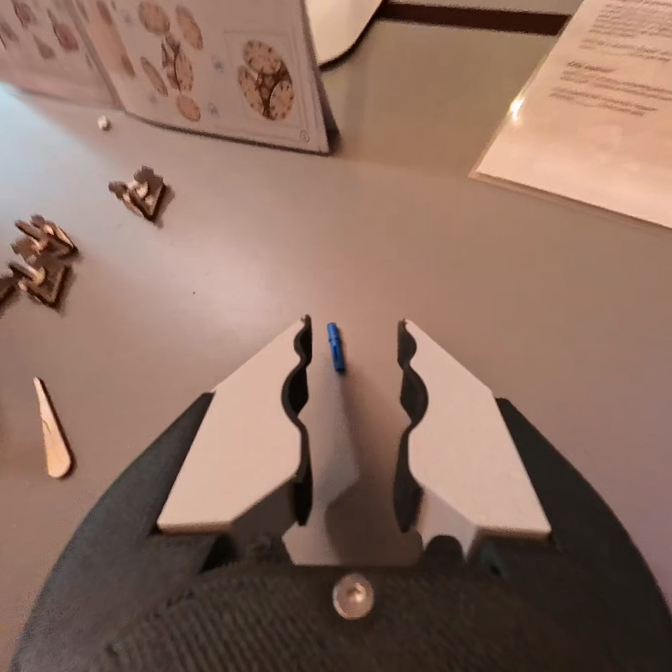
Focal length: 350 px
Q1. Tell me how much more distant pixel (186, 16) is than the blue pin at (336, 346).
(a) 38 millimeters (b) 21 millimeters
A1. (a) 38 millimeters

Q2. Estimate how far from the lens pixel (416, 72) is.
(a) 229 millimeters (b) 143 millimeters (c) 89 millimeters (d) 56 millimeters
A2. (a) 229 millimeters

Q3. What depth would a depth sensor at the camera report for pixel (5, 390)?
(a) 116 millimeters (b) 207 millimeters
A3. (b) 207 millimeters

